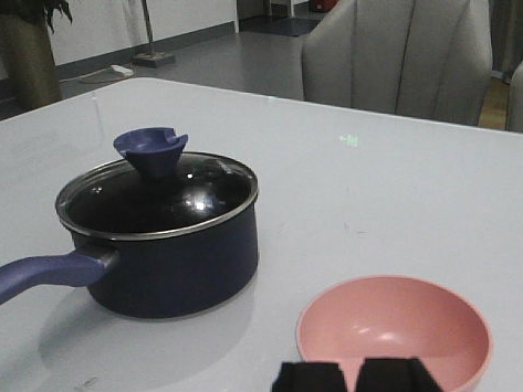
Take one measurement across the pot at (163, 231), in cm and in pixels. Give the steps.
Physical size ≈ 15.3 cm
Edges: (123, 135), (123, 314)
Apparent size = 314 − 135 = 179 px
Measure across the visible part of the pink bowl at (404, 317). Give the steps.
Physical size ≈ 13.3 cm
Edges: (298, 327), (490, 345)
Apparent size = √((490 − 298)² + (345 − 327)²) = 193 px
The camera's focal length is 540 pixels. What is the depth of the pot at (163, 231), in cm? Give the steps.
Depth = focal length × physical size ÷ apparent size = 540 × 15.3 ÷ 179 = 46.2 cm
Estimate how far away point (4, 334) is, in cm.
45.9
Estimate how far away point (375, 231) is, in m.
0.606
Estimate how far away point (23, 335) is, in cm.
45.8
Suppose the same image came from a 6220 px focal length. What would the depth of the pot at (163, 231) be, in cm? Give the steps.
Depth = focal length × physical size ÷ apparent size = 6220 × 15.3 ÷ 179 = 531.7 cm
